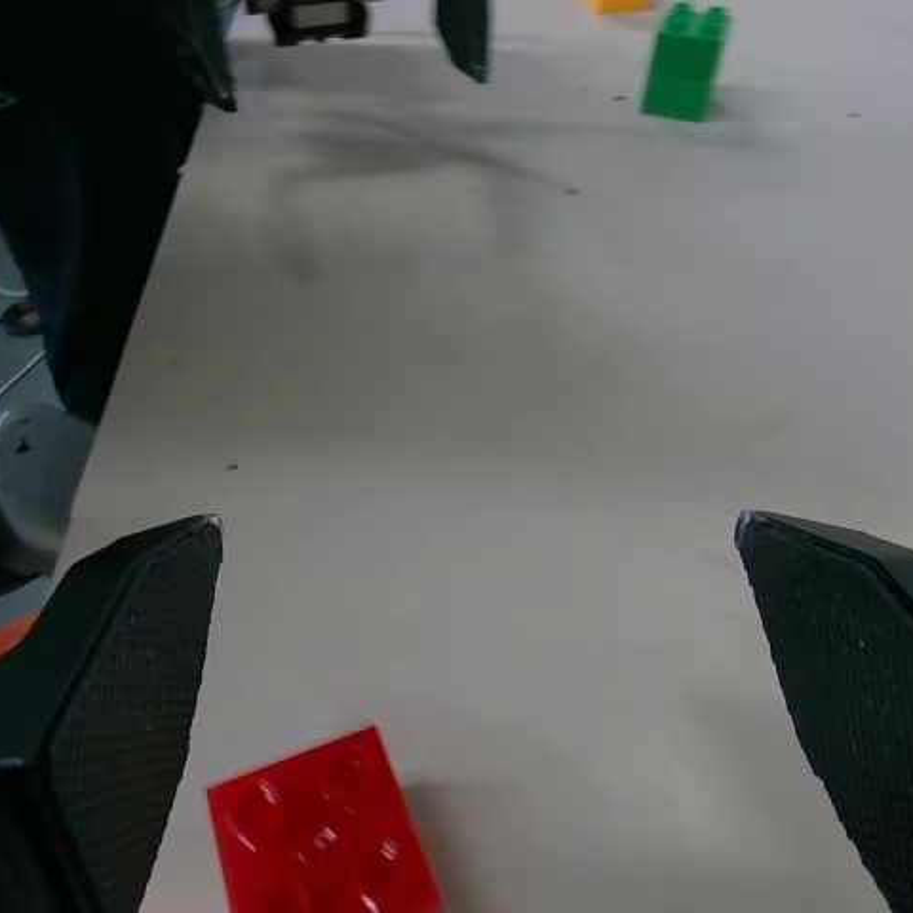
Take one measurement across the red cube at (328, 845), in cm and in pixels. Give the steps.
Real size ≈ 2.9 cm
Edges: (224, 883), (412, 816)
Size in the image = √((412 − 224)² + (883 − 816)²) = 200 px
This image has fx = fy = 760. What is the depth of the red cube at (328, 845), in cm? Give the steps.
Depth = focal length × real size / size in the image = 760 × 2.9 / 200 = 11.0 cm
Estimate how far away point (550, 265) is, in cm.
27.1
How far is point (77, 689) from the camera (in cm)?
6.1
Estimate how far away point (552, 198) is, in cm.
30.3
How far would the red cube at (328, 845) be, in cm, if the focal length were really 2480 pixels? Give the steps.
Depth = focal length × real size / size in the image = 2480 × 2.9 / 200 = 36.0 cm
